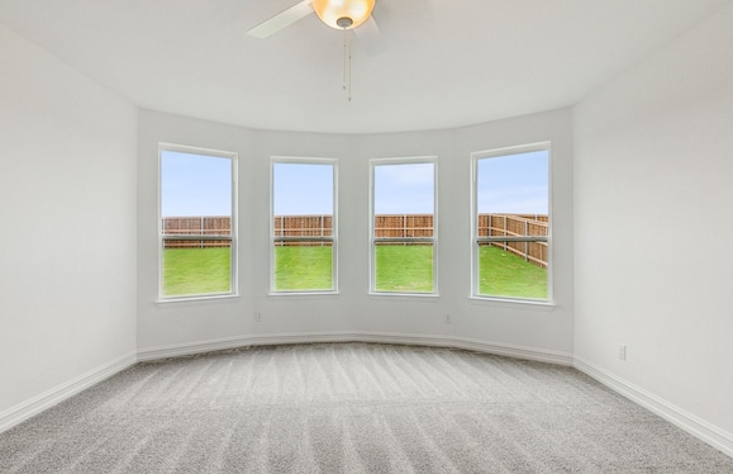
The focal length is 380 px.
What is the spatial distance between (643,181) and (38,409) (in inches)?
193

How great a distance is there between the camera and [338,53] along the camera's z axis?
2799mm

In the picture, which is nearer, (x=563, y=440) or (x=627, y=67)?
(x=563, y=440)

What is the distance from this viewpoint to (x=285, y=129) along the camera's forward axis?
4.67 meters

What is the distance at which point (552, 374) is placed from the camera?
12.1 ft

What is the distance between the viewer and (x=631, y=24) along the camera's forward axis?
2503mm

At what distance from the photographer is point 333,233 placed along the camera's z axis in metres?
4.89

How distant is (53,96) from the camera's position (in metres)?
2.87

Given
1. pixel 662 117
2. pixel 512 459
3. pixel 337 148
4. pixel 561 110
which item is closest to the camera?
pixel 512 459

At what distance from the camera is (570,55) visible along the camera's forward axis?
2.88 metres

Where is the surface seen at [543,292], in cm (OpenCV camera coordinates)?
(193, 60, 421)

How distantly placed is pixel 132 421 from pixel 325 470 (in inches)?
59.5

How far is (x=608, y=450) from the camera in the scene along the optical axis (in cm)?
234

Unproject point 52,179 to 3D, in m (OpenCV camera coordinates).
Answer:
(-2.44, -0.45, 2.85)

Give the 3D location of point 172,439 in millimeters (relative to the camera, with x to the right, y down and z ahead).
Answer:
(-1233, 1283, 2354)

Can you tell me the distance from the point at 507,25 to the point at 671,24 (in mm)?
1081

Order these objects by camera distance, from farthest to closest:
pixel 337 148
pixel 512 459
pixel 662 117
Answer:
pixel 337 148
pixel 662 117
pixel 512 459

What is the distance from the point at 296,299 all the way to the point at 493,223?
2.55 metres

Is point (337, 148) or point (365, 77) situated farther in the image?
point (337, 148)

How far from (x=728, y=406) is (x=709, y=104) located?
187 cm

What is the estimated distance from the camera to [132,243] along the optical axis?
3.86m

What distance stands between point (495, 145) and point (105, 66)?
12.7 ft

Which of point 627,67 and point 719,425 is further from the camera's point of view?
point 627,67
